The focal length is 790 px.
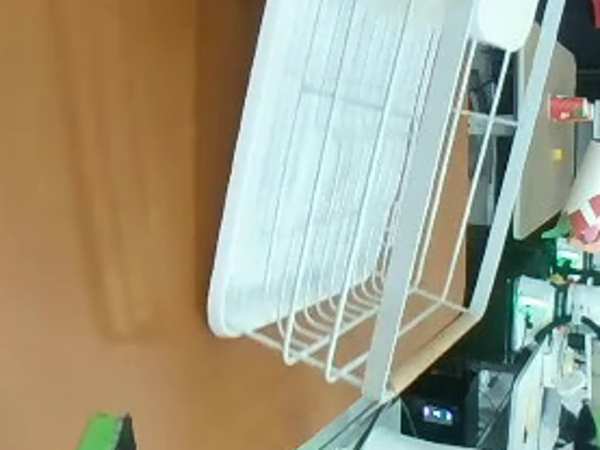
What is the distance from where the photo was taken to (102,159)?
0.447m

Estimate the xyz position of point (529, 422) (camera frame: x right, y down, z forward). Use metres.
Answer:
(0.697, 0.610, 2.283)

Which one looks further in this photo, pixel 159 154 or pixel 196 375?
pixel 196 375

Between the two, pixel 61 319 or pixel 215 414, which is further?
pixel 215 414

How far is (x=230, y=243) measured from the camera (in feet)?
1.811

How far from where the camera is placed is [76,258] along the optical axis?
43.2 cm

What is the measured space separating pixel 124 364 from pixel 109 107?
0.158m

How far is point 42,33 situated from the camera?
390mm

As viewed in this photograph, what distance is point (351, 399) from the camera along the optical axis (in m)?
0.835

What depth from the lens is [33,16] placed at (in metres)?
0.384

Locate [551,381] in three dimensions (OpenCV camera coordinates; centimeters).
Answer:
(86.0, 54.5, 257.5)

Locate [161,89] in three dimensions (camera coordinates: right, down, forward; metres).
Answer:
(-0.089, -0.086, 0.491)

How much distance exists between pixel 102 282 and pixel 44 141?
3.79 inches

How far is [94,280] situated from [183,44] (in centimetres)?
16.9

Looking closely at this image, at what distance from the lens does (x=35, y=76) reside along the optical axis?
0.391 meters

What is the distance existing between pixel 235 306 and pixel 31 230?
21.1 cm

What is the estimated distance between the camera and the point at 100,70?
1.432ft

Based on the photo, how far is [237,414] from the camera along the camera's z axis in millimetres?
607

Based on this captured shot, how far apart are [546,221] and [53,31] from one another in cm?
213.9

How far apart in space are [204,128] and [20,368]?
22.0 cm

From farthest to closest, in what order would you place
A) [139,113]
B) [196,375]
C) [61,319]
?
[196,375] → [139,113] → [61,319]

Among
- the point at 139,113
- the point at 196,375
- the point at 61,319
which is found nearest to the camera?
the point at 61,319
